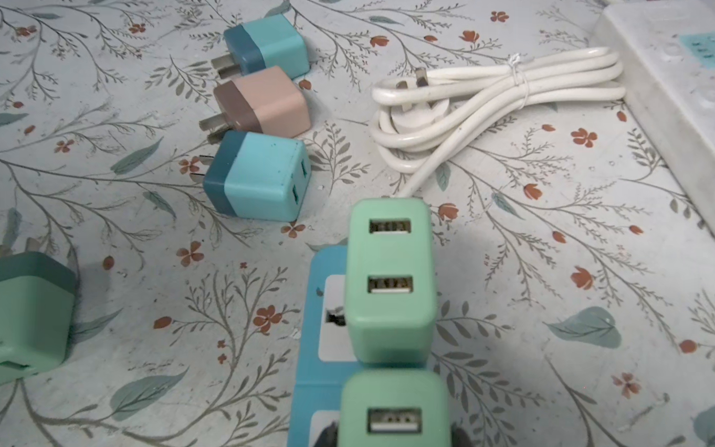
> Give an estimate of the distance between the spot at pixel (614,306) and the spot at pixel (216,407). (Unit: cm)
19.1 centimeters
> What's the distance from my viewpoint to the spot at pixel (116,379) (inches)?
6.6 inches
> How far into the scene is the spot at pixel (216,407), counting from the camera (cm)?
15.6 centimeters
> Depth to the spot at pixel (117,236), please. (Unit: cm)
21.1 centimeters
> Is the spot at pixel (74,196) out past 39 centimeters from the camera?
no
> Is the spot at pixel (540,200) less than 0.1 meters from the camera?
no
